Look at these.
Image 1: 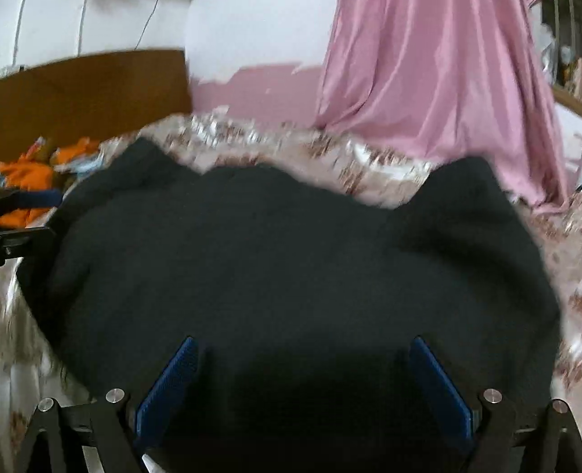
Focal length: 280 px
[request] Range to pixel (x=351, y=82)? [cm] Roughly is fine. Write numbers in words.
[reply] One hundred one centimetres
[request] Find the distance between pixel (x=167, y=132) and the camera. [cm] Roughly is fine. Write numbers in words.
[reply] One hundred nineteen centimetres
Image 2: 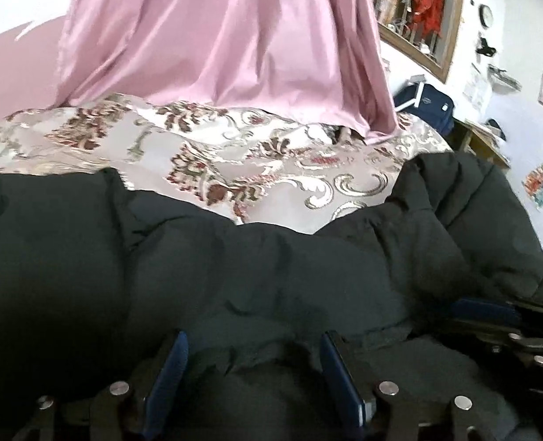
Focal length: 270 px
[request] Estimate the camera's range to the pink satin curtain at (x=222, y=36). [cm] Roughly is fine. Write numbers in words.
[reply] Seventy-two centimetres
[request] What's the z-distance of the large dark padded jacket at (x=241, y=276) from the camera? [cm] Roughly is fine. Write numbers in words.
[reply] Thirteen centimetres
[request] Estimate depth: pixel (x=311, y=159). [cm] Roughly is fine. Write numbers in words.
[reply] Thirty-five centimetres
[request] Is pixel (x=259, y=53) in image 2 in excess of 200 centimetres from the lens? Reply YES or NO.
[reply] NO
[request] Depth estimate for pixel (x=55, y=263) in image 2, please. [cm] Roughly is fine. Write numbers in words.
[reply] Nine centimetres
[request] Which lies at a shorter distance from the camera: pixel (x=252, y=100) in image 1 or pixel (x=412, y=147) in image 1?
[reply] Pixel (x=412, y=147) in image 1
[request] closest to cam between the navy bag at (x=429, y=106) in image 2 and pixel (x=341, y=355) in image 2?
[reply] Pixel (x=341, y=355) in image 2
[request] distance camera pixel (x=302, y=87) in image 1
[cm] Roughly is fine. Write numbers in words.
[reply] One hundred twenty-one centimetres
